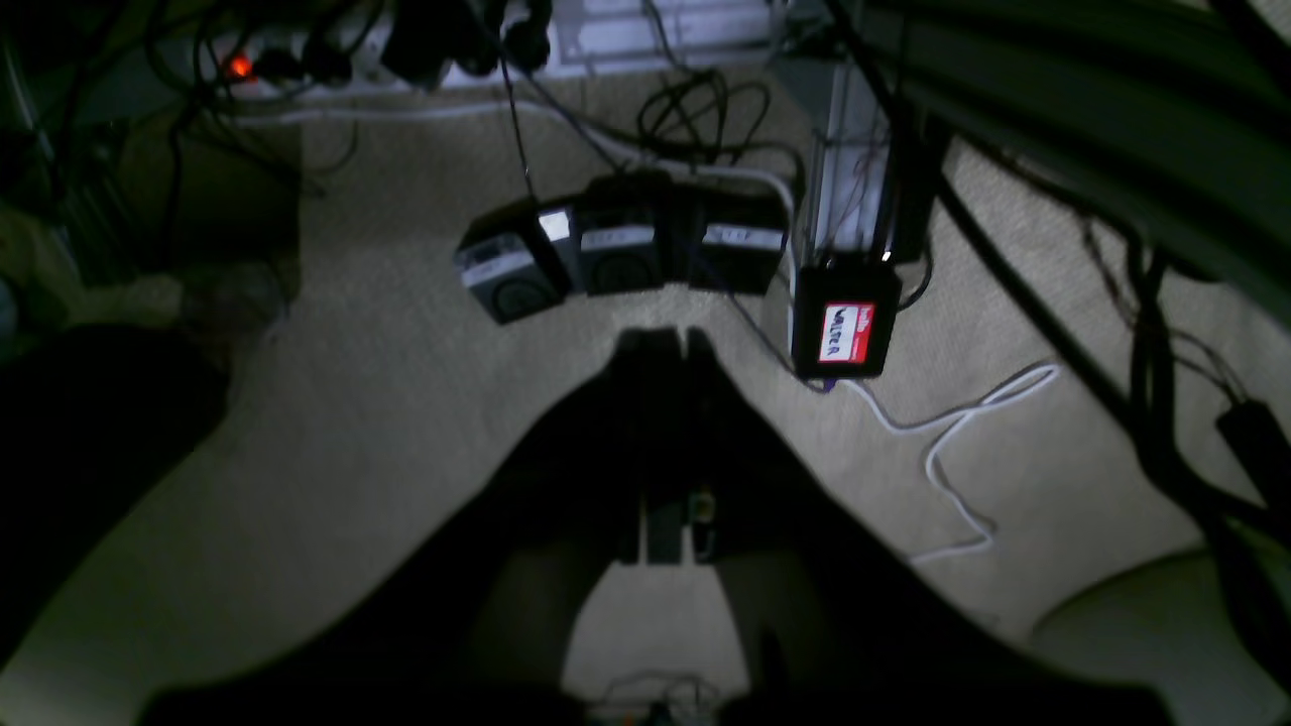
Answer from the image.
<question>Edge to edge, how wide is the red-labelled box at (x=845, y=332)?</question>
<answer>10.2 cm</answer>
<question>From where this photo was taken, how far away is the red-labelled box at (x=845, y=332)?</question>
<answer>59.0 cm</answer>
